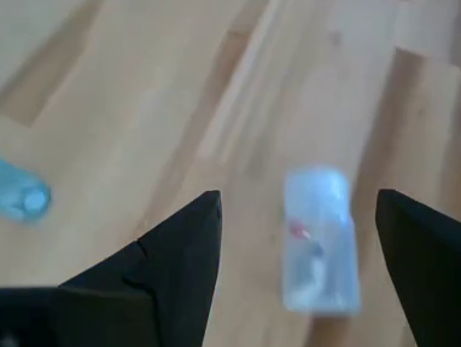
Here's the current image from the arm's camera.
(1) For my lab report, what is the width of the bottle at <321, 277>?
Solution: 3.5 centimeters
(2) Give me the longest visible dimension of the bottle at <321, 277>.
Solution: 6.9 centimeters
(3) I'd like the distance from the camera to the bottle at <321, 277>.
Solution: 17.9 centimeters
